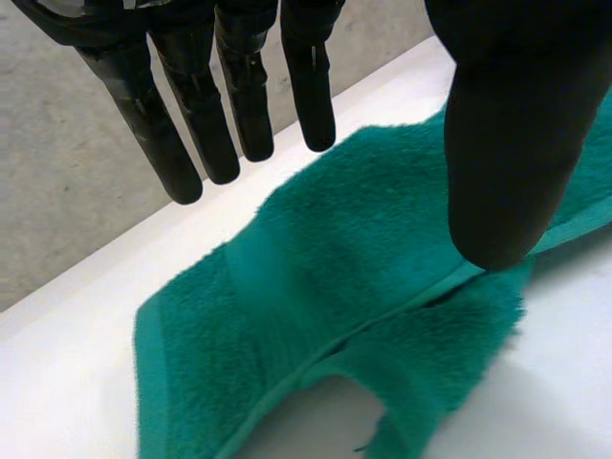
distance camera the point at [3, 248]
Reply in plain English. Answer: Around 52.4 cm.
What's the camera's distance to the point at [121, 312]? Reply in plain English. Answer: About 31.7 cm.
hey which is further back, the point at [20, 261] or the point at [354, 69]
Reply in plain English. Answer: The point at [354, 69] is the more distant one.
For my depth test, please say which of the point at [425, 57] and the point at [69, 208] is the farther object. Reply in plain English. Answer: The point at [425, 57] sits farther back.
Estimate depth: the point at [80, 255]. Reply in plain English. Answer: About 57.6 cm.
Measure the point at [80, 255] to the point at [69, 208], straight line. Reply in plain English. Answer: roughly 7.4 cm
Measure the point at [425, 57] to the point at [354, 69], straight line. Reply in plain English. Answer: About 17.1 cm.
